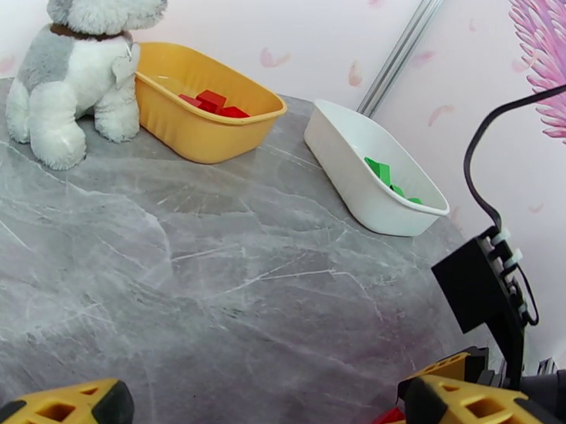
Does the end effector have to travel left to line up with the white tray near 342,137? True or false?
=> false
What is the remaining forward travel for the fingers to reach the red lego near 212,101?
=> roughly 14.1 inches
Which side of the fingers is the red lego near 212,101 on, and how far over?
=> left 2.9 inches
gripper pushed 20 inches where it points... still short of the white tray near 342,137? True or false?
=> false
